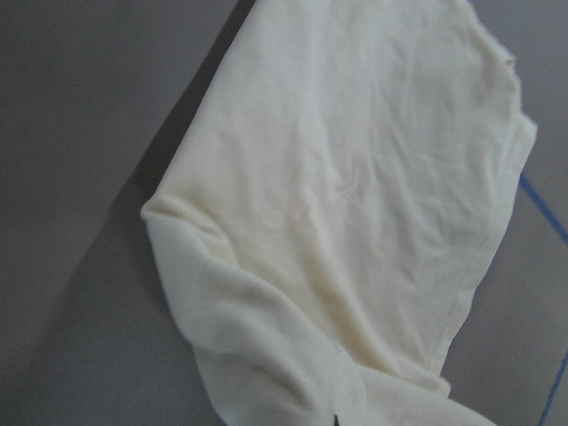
What's the depth of point (x=335, y=79) in this frame? A rough figure will do. Reply in plain English.
Estimated at 29 cm.
Can you estimate how far point (x=417, y=219) is from point (x=335, y=79)? A rough figure will do. Reply in plain English.
Just about 14 cm.
Tell me: point (x=137, y=43) or point (x=417, y=219), which is nearer the camera? Reply in plain English.
The closer one is point (x=137, y=43).
